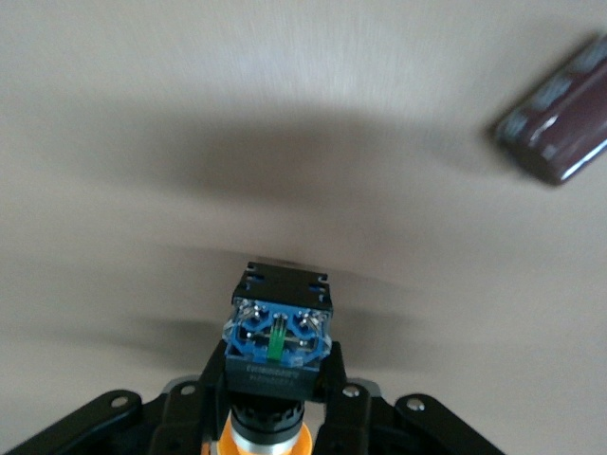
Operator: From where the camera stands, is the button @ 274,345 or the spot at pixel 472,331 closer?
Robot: The button @ 274,345
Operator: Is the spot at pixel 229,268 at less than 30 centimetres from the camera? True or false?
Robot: True
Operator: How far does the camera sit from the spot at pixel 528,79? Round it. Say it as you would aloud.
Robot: Thirteen centimetres
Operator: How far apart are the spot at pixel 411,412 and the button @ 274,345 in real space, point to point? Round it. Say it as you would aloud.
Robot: Five centimetres
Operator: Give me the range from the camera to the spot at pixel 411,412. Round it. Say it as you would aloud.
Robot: Ten centimetres
